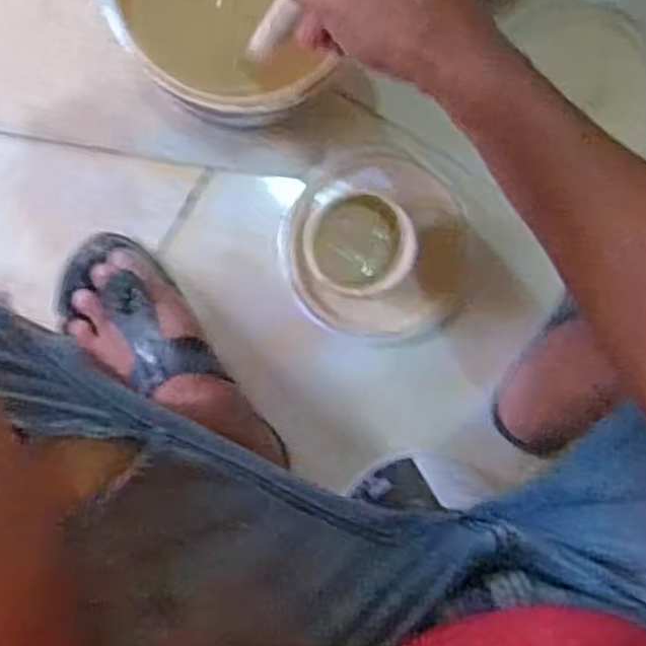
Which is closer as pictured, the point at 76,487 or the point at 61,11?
the point at 76,487

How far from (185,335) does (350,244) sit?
6.58 inches

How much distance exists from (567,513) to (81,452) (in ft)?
0.94

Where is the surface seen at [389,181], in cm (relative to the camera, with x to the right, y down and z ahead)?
(6.3, -13.4, 73.0)

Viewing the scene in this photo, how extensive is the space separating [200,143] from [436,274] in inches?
9.82

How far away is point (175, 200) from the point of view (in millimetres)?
722

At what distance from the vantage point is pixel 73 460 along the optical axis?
1.153 feet

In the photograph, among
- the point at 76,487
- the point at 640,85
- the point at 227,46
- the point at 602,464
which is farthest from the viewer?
the point at 640,85

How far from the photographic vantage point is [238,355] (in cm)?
74.4

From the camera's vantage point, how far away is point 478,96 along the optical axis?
38.1cm

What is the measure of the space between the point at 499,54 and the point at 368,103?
0.35 meters

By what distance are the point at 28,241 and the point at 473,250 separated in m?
0.40

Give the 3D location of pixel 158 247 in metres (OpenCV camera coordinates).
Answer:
(-0.151, -0.071, 0.732)

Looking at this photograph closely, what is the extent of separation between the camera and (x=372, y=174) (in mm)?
732

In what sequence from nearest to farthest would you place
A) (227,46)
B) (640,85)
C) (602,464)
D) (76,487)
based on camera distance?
(76,487), (602,464), (227,46), (640,85)

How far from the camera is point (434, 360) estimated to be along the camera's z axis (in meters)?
0.76

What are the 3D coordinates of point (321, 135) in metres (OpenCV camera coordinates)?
(-0.001, -0.176, 0.726)

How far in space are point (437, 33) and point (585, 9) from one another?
1.303 feet

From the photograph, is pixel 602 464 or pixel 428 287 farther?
pixel 428 287

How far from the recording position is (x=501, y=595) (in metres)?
0.43

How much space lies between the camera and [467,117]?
1.263 ft

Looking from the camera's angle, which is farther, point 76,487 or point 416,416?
point 416,416

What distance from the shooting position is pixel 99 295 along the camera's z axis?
0.70m
